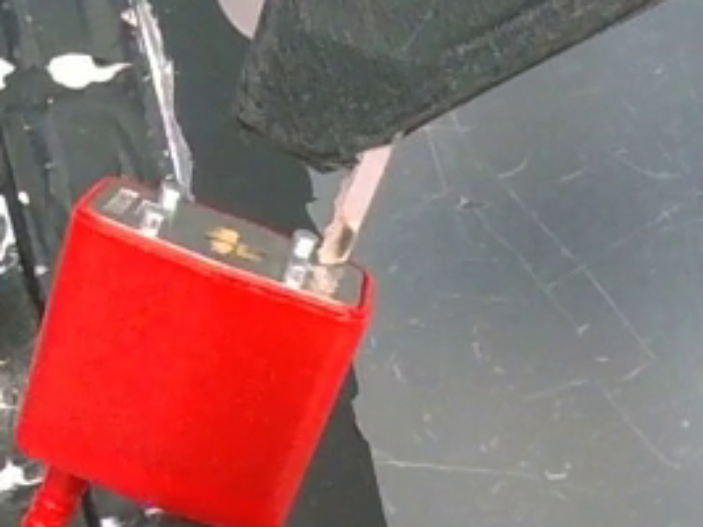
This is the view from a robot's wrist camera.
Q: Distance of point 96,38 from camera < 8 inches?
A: no
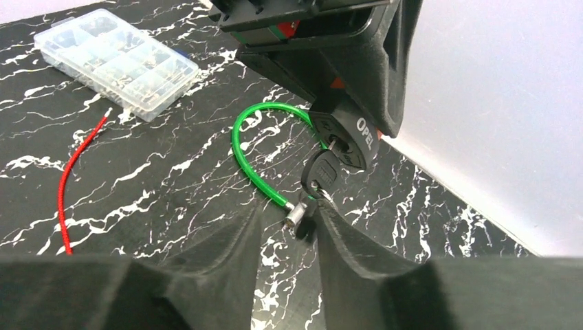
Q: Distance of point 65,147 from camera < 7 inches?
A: no
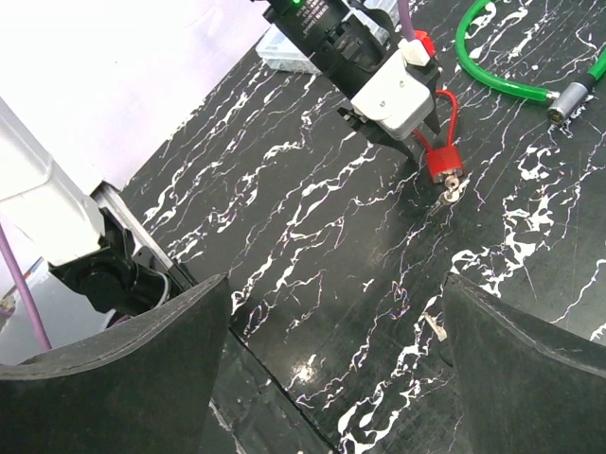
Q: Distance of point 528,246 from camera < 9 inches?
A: no
